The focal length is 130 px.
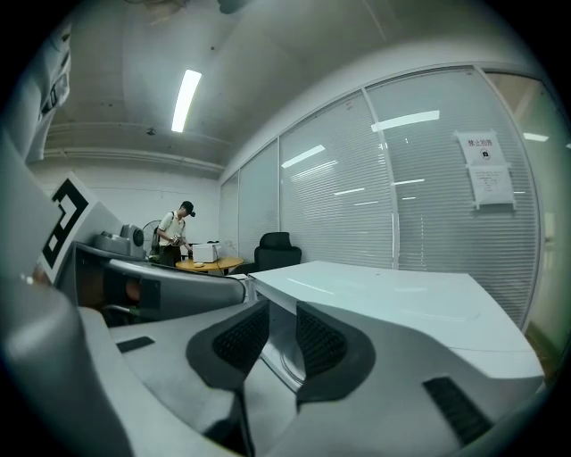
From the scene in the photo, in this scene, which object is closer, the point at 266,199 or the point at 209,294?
the point at 209,294

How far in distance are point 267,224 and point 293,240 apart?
18.75 inches

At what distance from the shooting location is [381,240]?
0.770m

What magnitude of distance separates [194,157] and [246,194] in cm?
187.8

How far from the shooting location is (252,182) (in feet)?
6.217

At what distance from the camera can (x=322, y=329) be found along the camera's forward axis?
6.9 centimetres

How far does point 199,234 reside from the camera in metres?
2.726

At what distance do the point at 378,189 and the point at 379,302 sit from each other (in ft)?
2.920

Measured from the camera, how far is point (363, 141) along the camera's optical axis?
815 millimetres

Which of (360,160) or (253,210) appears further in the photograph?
(253,210)

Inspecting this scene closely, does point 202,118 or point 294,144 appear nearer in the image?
point 294,144

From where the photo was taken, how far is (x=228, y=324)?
65mm

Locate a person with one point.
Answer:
(178, 234)

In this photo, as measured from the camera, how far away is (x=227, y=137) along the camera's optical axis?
250.7cm

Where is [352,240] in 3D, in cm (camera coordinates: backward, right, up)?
(-91.0, 48.5, -5.1)

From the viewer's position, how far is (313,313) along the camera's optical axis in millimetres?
81

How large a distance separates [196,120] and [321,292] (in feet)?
10.989

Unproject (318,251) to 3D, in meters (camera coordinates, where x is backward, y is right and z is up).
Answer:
(-1.115, 0.283, -0.151)
